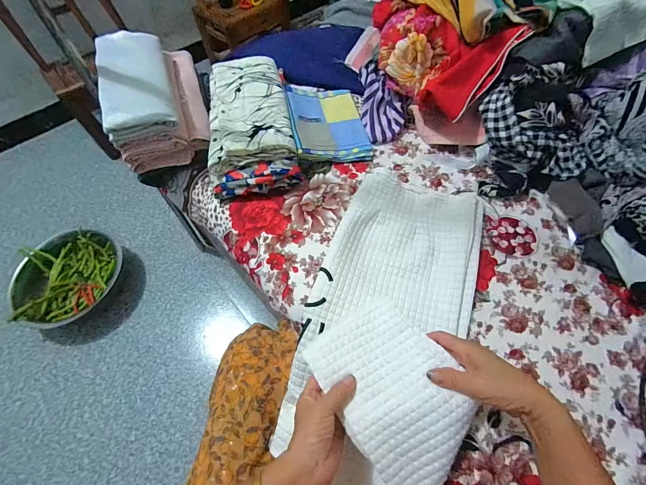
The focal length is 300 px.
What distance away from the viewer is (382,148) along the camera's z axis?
0.600 meters

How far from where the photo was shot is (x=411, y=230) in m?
0.504

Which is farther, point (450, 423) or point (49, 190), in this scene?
point (49, 190)

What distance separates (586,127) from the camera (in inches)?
19.42

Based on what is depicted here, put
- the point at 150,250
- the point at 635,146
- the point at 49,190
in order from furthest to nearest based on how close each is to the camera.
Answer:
1. the point at 49,190
2. the point at 150,250
3. the point at 635,146

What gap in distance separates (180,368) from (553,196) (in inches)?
37.95

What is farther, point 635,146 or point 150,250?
point 150,250

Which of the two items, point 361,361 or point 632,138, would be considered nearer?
point 361,361

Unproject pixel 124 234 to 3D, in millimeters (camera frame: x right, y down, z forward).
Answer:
(-692, -26, 1030)

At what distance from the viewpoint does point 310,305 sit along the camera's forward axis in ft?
1.448

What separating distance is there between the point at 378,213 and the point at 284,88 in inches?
12.98

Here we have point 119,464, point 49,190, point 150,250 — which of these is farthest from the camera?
point 49,190

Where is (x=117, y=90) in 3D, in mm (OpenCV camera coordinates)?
(-339, -250, 495)

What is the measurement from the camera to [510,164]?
1.845 feet

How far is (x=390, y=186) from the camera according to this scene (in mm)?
531

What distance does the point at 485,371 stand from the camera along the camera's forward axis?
1.100 feet

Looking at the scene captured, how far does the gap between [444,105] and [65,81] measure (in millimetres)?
1291

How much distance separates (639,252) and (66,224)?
1524mm

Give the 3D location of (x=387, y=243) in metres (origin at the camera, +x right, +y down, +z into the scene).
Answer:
(0.107, 0.002, 0.496)

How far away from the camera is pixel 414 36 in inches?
21.12

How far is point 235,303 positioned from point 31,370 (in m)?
0.585

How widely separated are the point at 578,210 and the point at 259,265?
0.524 metres

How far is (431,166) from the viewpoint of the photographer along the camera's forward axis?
22.93 inches
